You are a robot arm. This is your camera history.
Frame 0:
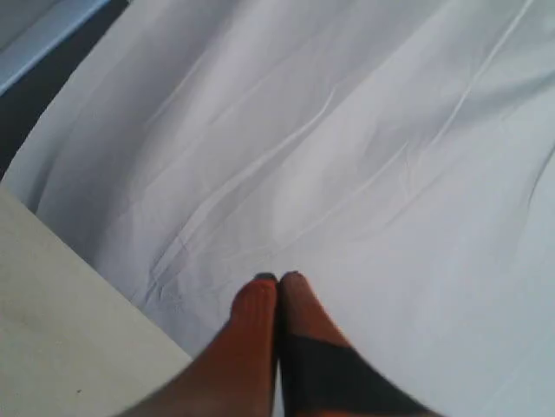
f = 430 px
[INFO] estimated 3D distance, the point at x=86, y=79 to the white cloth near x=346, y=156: 477 millimeters.
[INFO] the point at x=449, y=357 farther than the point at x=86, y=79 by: 128 millimeters.
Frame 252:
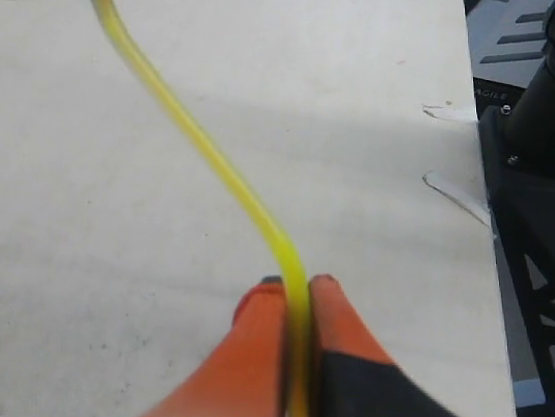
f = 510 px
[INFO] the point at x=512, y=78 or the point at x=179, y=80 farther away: The point at x=512, y=78.
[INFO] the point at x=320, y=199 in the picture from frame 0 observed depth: 799 millimeters.
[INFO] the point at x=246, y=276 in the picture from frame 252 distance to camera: 386 millimeters.
